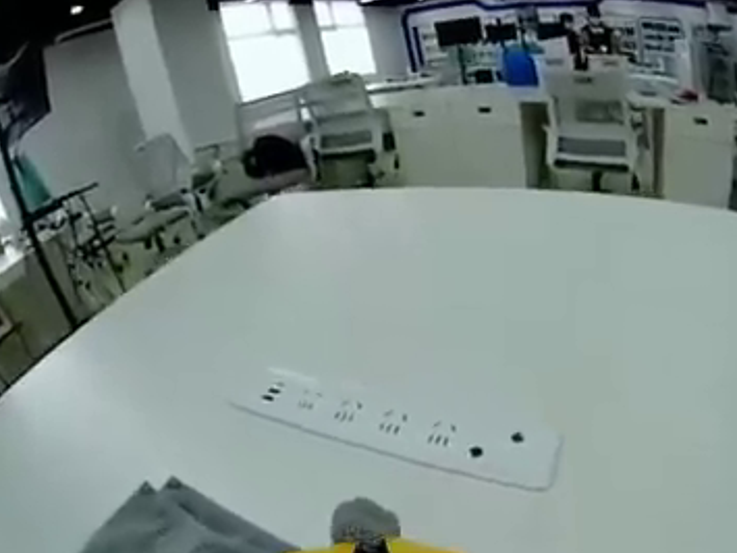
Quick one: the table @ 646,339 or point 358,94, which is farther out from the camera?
point 358,94
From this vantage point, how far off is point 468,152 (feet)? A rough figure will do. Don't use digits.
eight feet
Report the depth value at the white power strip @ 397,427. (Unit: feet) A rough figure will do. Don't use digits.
one foot
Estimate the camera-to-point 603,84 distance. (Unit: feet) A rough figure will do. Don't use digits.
seven feet
